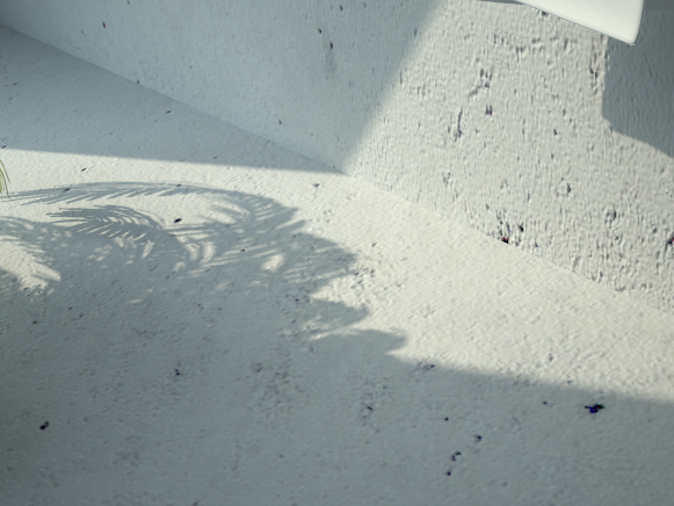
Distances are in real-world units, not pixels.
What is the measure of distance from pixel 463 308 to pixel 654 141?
0.34 meters

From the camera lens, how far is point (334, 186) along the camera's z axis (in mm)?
1685

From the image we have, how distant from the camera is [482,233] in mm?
1513

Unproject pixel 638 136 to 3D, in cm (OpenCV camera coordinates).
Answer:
(35, -14, 121)

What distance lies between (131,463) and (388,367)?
1.10ft

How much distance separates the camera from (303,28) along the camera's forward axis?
1.60 meters

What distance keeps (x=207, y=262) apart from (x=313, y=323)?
9.6 inches

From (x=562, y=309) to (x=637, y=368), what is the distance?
0.14 m

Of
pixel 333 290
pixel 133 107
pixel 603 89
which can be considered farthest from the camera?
pixel 133 107

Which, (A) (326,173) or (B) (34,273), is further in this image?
(A) (326,173)

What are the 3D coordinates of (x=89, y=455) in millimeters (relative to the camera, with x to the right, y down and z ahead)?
(-302, 247, 1252)

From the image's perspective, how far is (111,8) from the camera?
2076 mm

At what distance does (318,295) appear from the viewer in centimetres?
145

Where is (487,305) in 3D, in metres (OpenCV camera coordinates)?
(0.20, 0.07, 1.38)

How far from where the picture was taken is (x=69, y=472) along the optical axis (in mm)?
1232

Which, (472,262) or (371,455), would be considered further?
(472,262)

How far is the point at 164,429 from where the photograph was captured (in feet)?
4.17

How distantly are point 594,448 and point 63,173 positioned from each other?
1124 mm

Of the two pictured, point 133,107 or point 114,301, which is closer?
point 114,301

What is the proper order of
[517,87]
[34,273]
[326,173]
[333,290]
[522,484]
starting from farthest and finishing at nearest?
[326,173] → [34,273] → [333,290] → [517,87] → [522,484]

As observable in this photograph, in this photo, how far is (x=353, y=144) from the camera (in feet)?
5.44

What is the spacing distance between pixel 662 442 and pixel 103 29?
1485 millimetres

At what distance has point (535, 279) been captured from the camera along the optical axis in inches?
55.4
